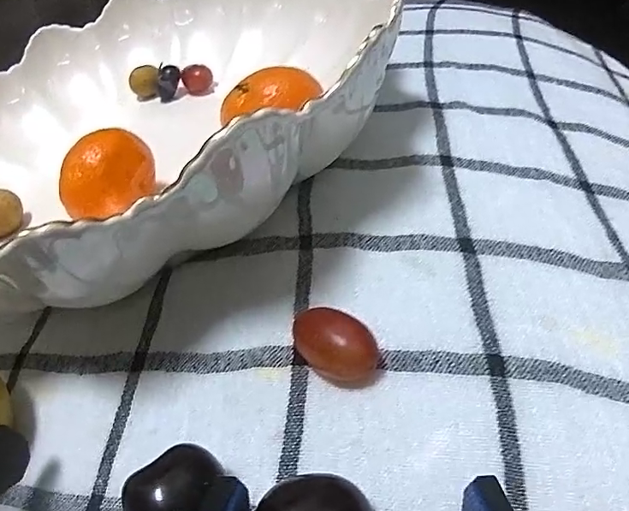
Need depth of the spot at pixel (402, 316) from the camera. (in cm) 16.5 centimetres
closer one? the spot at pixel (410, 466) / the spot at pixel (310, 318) The spot at pixel (410, 466)
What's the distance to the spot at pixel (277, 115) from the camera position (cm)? 14.1 centimetres
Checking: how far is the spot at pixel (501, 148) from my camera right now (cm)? 22.2 centimetres
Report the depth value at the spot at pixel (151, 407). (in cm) 15.9 centimetres
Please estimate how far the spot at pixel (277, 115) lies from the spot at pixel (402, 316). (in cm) 7.3 centimetres
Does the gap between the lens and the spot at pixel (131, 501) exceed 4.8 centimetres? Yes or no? Yes
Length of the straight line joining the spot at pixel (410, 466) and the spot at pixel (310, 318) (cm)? 5.2 centimetres
